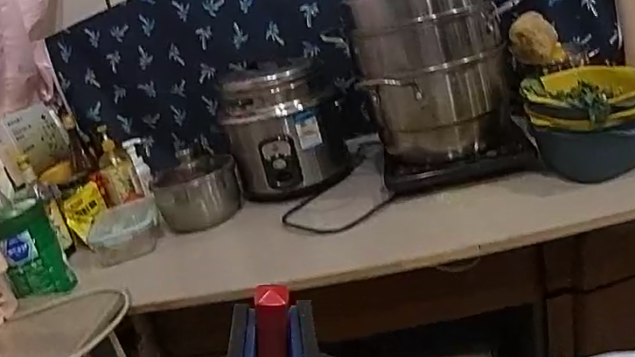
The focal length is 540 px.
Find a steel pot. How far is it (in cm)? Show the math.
Position in the image: (194, 194)
Opposite edges: (154, 198), (237, 181)
Apparent size = √((237 − 154)² + (198 − 181)²) = 85 px
Physical size ≈ 17.5 cm
Distance from the camera = focal length × physical size / apparent size = 540 × 17.5 / 85 = 111.2 cm
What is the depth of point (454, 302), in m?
0.876
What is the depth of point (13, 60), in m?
1.236
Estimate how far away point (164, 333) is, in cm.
102.9
